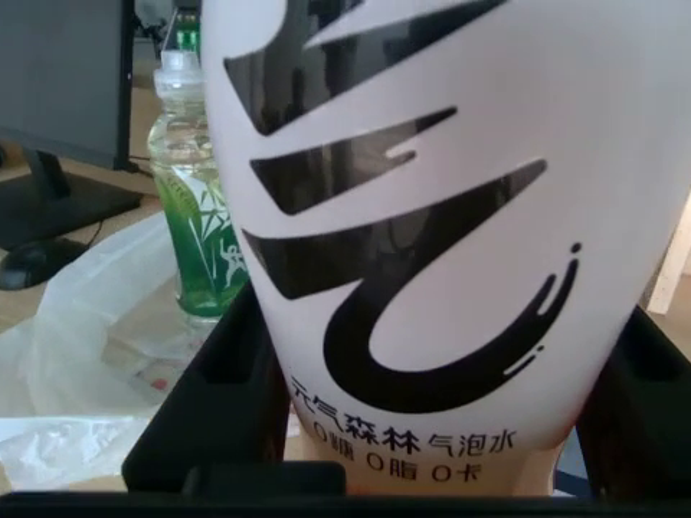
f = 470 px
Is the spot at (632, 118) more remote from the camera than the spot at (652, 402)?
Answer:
no
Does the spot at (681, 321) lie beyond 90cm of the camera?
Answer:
no
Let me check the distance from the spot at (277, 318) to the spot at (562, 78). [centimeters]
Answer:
5.3
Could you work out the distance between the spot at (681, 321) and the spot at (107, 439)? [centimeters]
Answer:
48.0
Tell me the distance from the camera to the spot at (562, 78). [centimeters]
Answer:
4.6
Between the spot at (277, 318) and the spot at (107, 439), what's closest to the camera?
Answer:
spot at (277, 318)
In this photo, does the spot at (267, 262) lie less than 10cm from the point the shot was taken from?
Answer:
yes
